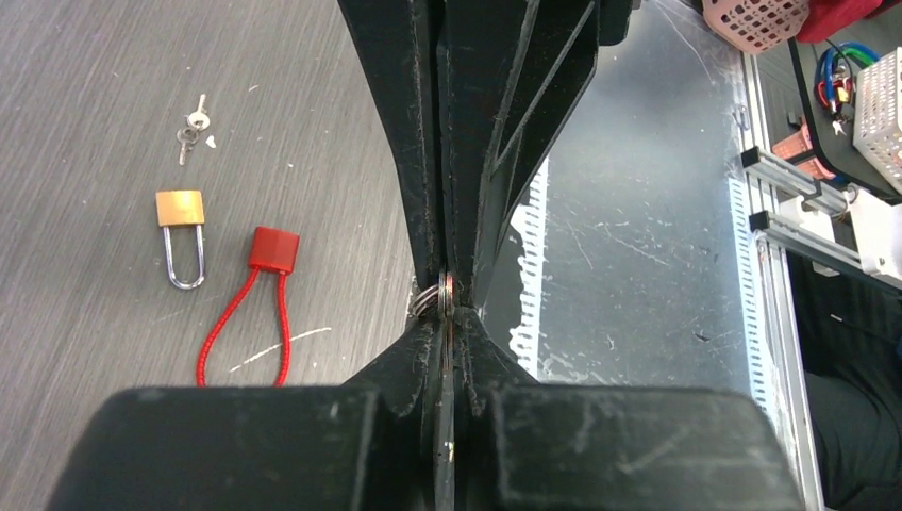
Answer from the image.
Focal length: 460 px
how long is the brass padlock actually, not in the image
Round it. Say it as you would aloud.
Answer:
Seven centimetres.
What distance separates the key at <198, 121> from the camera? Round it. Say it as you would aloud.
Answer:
Thirty-seven centimetres.
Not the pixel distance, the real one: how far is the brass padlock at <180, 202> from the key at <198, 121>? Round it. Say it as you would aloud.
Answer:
Eight centimetres.
